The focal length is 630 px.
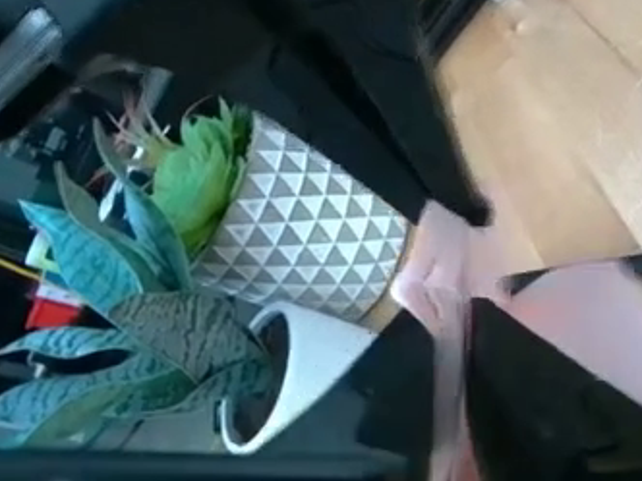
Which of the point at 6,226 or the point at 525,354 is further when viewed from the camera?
the point at 6,226

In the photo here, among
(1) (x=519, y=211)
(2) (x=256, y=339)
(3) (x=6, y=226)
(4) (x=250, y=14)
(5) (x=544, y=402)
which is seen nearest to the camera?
(5) (x=544, y=402)

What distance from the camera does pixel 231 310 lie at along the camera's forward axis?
1.256ft

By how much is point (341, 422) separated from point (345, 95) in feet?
0.27

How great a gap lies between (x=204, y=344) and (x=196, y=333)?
1.1cm

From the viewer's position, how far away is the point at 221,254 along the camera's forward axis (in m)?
0.40

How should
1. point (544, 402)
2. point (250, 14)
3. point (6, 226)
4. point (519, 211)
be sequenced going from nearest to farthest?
1. point (544, 402)
2. point (250, 14)
3. point (519, 211)
4. point (6, 226)

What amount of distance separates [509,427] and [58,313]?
244.5 cm

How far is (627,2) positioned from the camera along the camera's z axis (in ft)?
1.08

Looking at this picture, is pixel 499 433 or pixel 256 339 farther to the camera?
pixel 256 339

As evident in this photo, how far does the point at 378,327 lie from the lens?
0.44 metres

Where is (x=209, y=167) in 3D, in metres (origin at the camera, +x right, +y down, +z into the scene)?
(-0.067, -0.045, 0.391)

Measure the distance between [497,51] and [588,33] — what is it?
8.6 centimetres

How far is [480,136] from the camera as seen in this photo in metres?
0.41

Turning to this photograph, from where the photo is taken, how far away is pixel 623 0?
333 millimetres

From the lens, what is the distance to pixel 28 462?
37 millimetres

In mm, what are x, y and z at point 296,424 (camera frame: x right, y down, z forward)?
(-2, 19, 65)

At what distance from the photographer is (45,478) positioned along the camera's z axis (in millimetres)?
37

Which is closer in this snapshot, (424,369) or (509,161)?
(424,369)

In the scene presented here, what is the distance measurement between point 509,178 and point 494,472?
1.011ft

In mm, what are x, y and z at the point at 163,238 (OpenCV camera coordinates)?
(-86, -1, 355)

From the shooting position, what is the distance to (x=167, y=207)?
38.9 cm

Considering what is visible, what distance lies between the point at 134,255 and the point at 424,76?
260 millimetres
